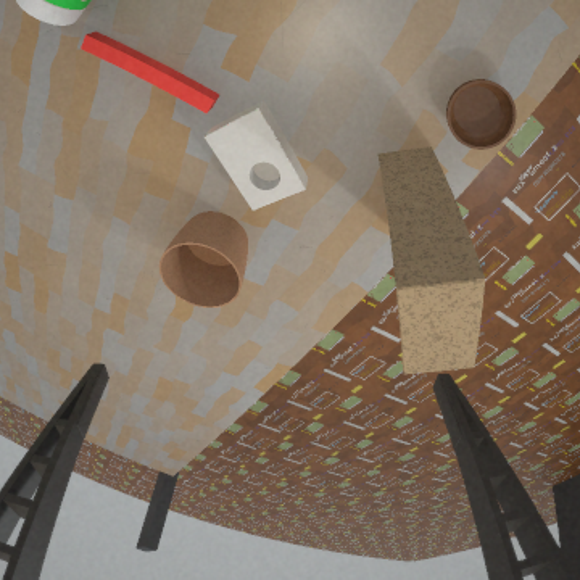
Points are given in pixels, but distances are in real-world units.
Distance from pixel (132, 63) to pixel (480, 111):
27 cm
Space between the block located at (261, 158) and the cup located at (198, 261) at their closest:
3 cm
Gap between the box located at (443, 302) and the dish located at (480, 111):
2 cm
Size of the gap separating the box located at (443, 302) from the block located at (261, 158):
6 cm
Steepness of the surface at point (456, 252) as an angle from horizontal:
90°
